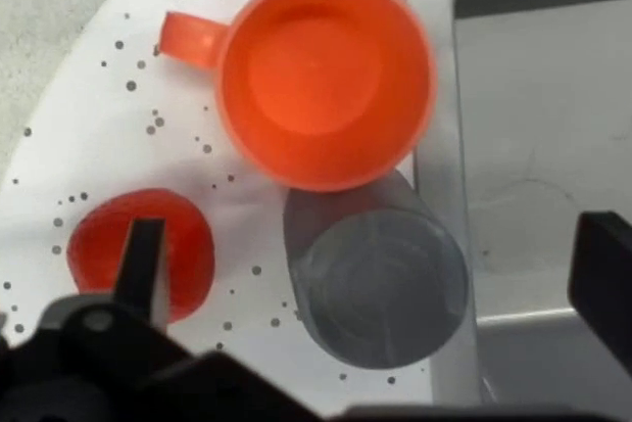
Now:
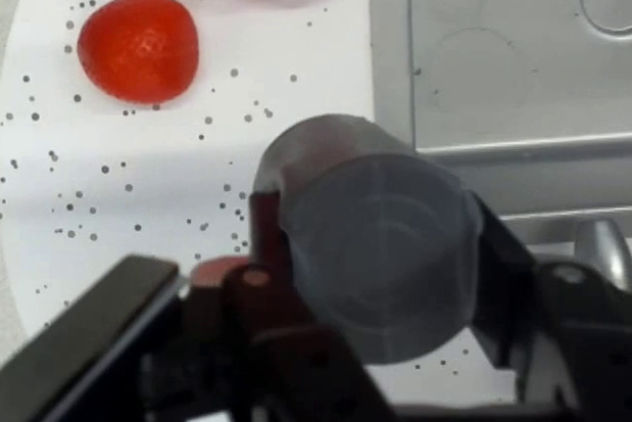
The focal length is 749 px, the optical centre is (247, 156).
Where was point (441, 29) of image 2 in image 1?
[488, 183]
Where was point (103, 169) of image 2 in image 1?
hidden
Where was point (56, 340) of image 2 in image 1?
on the gripper
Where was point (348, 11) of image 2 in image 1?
hidden
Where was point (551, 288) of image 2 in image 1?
on the gripper
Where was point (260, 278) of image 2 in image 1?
on the gripper
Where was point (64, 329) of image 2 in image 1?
on the gripper
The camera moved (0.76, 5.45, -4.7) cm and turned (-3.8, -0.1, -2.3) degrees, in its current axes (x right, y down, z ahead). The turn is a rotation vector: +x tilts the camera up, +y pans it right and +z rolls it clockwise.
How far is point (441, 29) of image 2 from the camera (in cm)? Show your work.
Same point in image 1: (488, 183)
Lens distortion: small
With the camera's turn undone = (488, 183) rotated by (3.8, 0.1, 2.3) degrees = (489, 143)
Shift in y = 143 - 29 = 114 px
Pixels from centre = 143 - 156 = -13 px
Depth = (focal length * move down - pixels from centre * move ahead) / shift = (749 * 5.45 - (-13) * (-4.7)) / 114 = (4082.05 - 61.1) / 114 = 4020.95 / 114 = 35.3 cm
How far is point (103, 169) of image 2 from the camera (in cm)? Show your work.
Same point in image 1: hidden, so can't triangulate
Depth ≈ 31.0 cm
